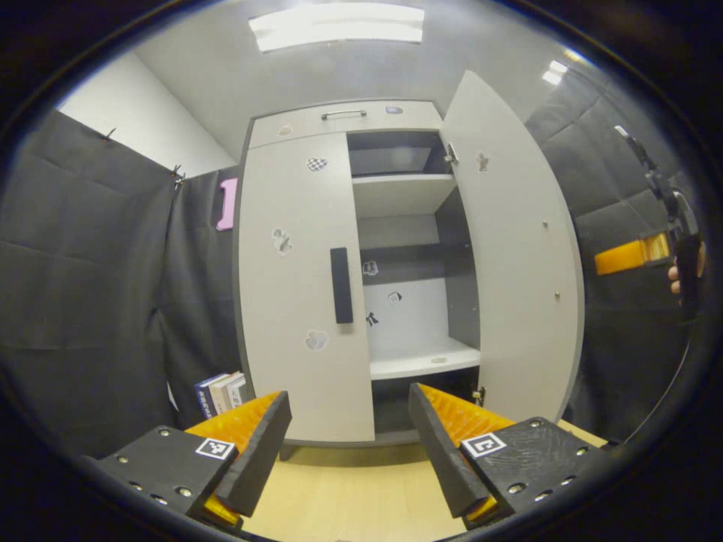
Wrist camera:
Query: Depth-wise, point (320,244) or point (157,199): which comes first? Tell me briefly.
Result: Point (320,244) is in front.
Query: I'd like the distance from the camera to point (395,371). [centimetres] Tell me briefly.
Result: Approximately 42.6 cm.
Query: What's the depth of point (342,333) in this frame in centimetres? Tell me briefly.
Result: 43.9 cm or so.
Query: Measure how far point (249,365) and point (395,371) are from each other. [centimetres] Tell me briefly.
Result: Roughly 30.5 cm.
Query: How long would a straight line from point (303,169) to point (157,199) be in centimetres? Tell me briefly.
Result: Looks like 103.9 cm.
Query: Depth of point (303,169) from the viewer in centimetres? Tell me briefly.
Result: Point (303,169) sits about 48.7 cm away.
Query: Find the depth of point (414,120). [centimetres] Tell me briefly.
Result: 49.1 cm or so.
